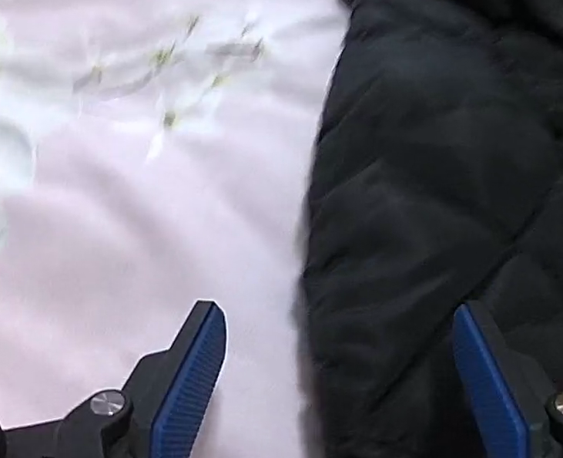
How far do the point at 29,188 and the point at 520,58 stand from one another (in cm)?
22.6

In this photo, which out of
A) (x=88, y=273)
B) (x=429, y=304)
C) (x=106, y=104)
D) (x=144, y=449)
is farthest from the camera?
(x=106, y=104)

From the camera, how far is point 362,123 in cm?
17.3

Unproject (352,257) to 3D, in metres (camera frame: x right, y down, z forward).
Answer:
(0.023, 0.009, 0.153)

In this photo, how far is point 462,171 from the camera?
0.510 feet

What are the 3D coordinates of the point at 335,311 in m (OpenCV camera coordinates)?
(0.016, 0.026, 0.146)

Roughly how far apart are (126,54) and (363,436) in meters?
0.200

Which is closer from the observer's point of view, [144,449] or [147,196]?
[144,449]

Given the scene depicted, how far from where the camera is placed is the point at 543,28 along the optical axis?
0.693 feet

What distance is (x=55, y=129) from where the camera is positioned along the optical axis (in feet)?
0.609

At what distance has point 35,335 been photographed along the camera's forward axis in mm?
147

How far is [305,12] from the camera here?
0.789 ft

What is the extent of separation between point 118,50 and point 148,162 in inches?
3.11

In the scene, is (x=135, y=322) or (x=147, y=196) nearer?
(x=135, y=322)

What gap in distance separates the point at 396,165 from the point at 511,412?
0.102 m

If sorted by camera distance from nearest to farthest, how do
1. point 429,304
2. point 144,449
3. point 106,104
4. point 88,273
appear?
point 144,449 → point 429,304 → point 88,273 → point 106,104

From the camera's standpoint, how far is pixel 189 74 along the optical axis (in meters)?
0.213

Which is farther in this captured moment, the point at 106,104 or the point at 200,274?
the point at 106,104

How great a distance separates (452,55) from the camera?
7.29 inches

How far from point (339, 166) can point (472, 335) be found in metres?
0.089

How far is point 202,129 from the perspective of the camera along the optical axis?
0.196 meters

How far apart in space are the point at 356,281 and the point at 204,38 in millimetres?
152

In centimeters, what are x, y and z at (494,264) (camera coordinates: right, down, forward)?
(6.7, 1.2, 14.0)
